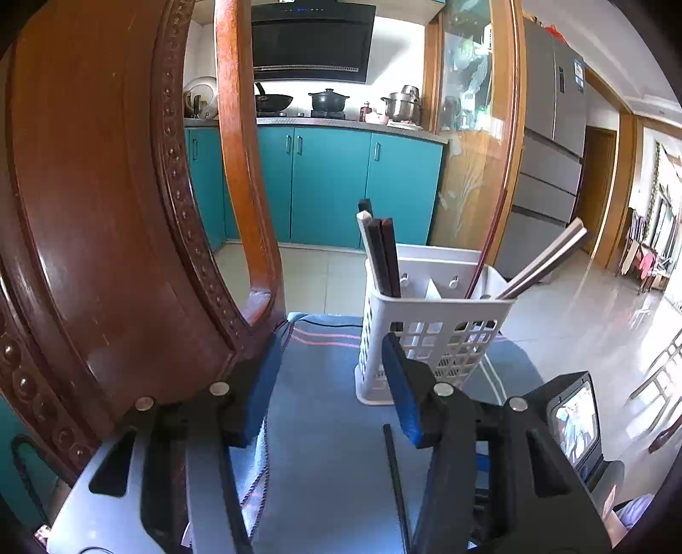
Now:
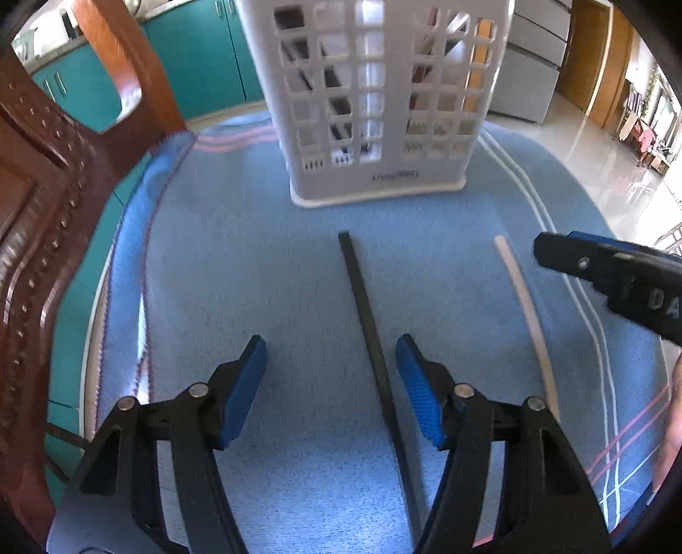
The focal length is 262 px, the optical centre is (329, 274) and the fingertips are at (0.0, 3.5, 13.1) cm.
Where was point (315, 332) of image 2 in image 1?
[365, 483]
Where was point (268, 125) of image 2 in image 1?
[341, 331]
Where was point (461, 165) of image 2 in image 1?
[460, 385]
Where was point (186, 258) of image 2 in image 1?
[290, 422]
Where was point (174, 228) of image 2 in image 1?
[281, 401]
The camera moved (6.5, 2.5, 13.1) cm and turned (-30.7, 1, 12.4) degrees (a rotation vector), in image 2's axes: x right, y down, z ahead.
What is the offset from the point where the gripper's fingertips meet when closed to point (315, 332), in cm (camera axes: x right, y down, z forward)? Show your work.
Same point in image 1: (365, 483)
Lens distortion: too large to triangulate
Depth ≈ 12.8 cm
Right of the camera = (x - centre x) * depth / focal length = (315 - 329) * 12.8 / 262 = -0.7 cm
Down from the camera = (y - centre y) * depth / focal length = (332 - 274) * 12.8 / 262 = 2.8 cm
Offset = (right, down, depth) - fingertips = (-0.7, 2.8, 12.8) - (0.0, 3.5, 13.1) = (-0.7, -0.7, -0.3) cm
Would closing now pinch that exact spot? yes
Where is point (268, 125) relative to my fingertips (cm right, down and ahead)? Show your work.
Same point in image 1: (341, 331)
Lens distortion: too large to triangulate
Depth ≈ 22.0 cm
Right of the camera ≈ -5.9 cm
Down from the camera ≈ -14.5 cm
Offset = (right, down, depth) - fingertips = (-5.9, -14.5, 22.0) - (0.0, 3.5, 13.1) = (-5.9, -18.0, 8.9) cm
Would closing now pinch that exact spot? no
